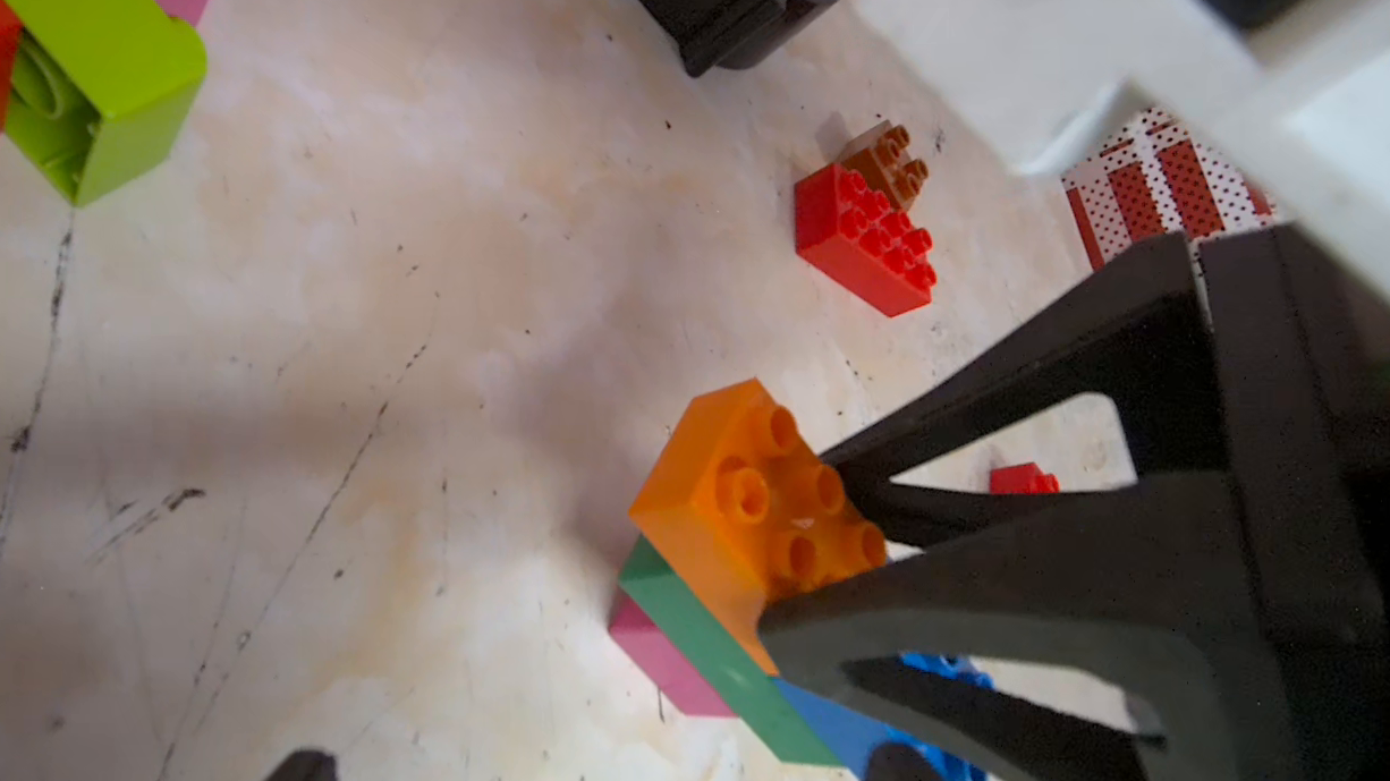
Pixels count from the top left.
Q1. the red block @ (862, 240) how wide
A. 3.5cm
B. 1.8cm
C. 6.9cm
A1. A.

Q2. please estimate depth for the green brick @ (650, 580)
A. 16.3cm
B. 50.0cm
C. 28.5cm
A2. A.

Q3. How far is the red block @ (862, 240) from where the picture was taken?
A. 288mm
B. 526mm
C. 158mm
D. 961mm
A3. A.

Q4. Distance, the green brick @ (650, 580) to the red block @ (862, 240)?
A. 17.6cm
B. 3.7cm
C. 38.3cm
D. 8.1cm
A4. A.

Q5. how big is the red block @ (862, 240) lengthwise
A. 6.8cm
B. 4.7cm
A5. A.

